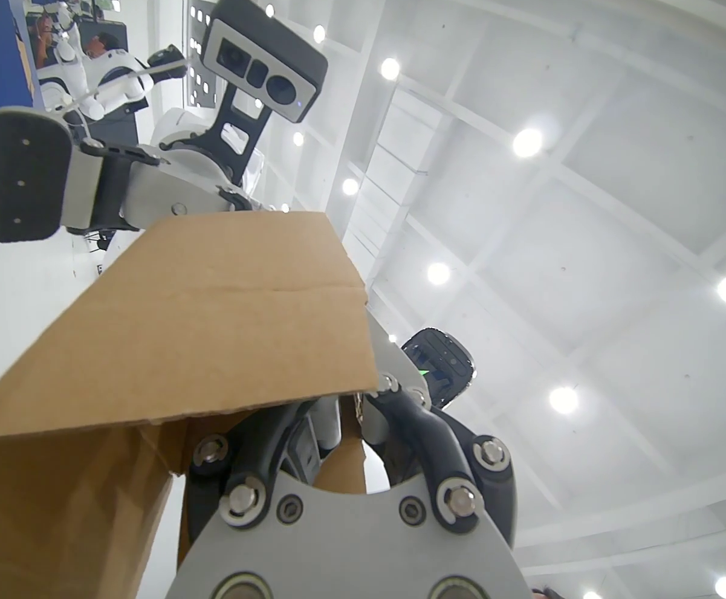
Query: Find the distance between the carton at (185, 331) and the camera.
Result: Roughly 0.07 metres.
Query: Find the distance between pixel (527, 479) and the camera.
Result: Roughly 7.84 metres.
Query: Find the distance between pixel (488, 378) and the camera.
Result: Roughly 8.28 metres.
